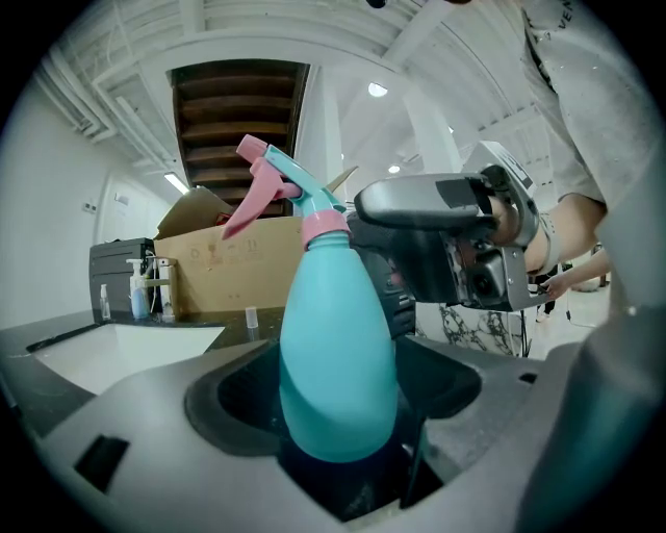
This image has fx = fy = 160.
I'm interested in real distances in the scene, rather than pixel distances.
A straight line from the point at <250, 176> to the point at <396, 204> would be 6.9 feet long.
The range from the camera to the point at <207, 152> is 4.0 feet.
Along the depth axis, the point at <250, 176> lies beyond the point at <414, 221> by 5.0 feet.
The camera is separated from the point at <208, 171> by 4.6 feet.
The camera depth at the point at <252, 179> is 5.4 feet.
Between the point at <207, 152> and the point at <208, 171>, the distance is 0.8 feet.
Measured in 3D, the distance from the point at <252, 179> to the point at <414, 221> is 7.0 feet.
